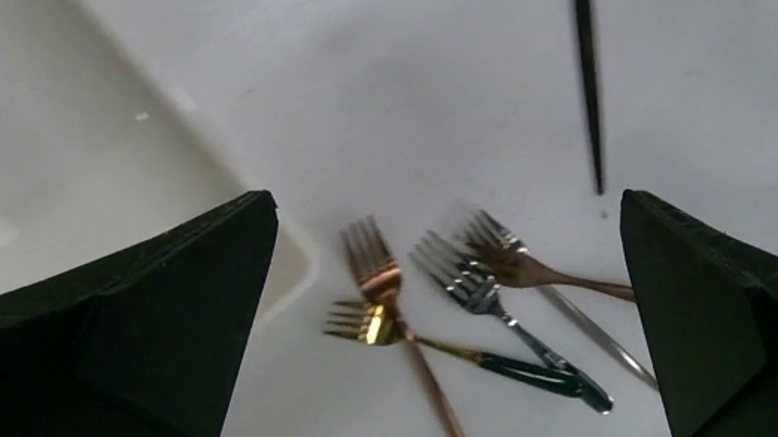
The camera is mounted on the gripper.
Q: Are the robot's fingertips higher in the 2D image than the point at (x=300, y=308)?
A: Yes.
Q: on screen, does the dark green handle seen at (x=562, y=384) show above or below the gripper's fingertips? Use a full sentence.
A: In the image, the dark green handle seen at (x=562, y=384) is below the gripper's fingertips.
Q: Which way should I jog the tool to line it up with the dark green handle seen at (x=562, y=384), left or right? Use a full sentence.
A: Horizontally, the dark green handle seen at (x=562, y=384) is offset from the gripper to the right.
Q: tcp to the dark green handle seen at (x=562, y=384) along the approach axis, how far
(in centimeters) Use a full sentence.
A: Moving straight along its axis, the tool tip reaches the level of the dark green handle seen at (x=562, y=384) after 3.8 cm.
